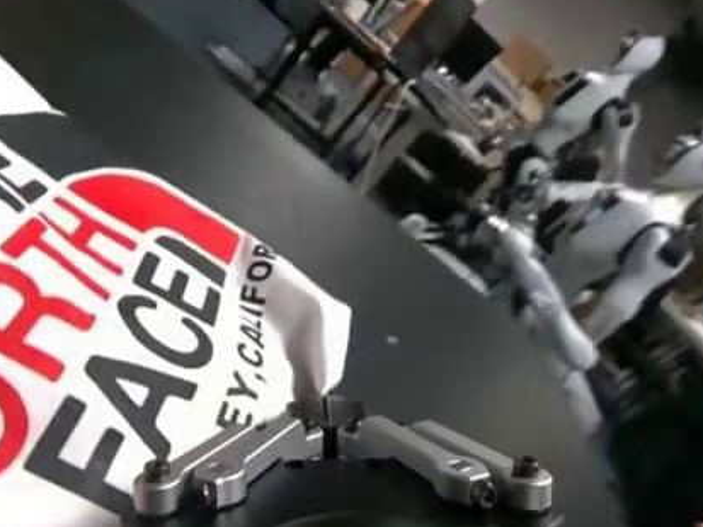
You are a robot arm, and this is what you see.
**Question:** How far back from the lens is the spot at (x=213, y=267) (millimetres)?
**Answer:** 282 mm

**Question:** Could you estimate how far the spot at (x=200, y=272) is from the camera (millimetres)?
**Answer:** 270 mm

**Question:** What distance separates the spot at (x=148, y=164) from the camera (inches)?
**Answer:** 12.3 in

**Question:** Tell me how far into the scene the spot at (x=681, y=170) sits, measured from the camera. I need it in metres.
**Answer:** 1.587 m

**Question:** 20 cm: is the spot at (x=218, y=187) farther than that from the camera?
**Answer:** Yes

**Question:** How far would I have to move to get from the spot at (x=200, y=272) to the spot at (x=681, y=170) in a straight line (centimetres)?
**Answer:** 164.3 cm

